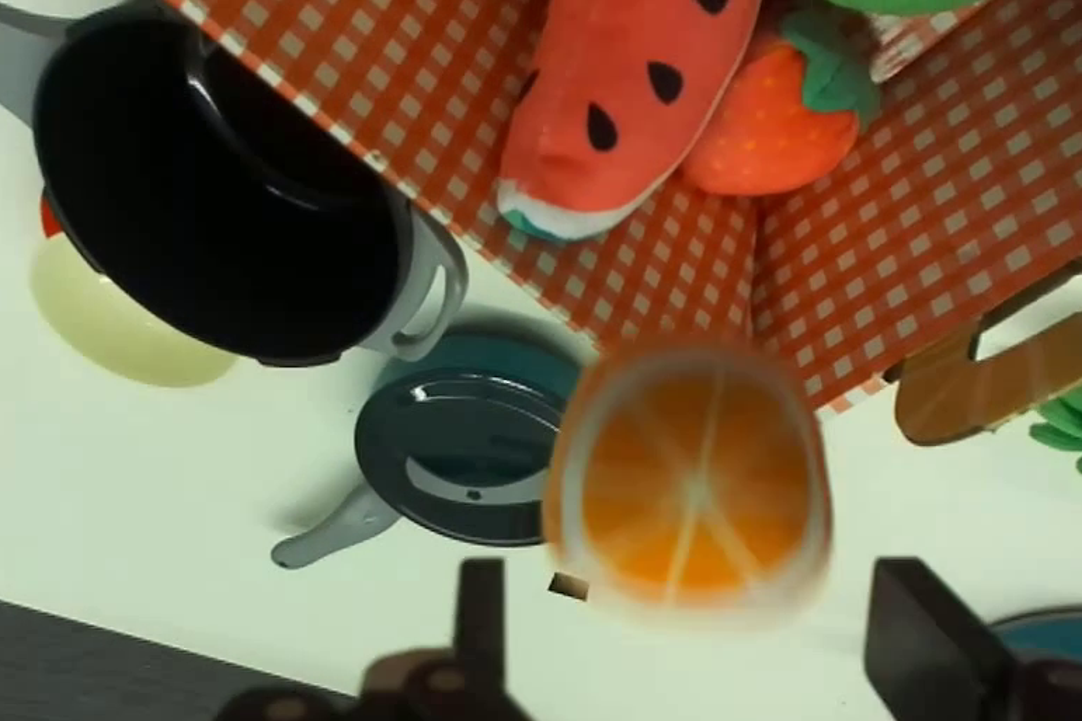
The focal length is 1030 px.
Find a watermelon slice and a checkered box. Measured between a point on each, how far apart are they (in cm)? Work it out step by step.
Watermelon slice: at (620, 103), depth ≈ 25.8 cm
Checkered box: at (1006, 227), depth ≈ 26.7 cm
Offset in the image plane ≈ 10.5 cm
Depth offset = 26.7 − 25.8 = 0.9 cm
Straight-line distance = √(offset in the image plane² + depth offset²) = √(10.5² + 0.9²) = 10.5 cm
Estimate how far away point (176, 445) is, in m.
0.513
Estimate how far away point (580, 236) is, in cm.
27.7
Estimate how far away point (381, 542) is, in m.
0.542
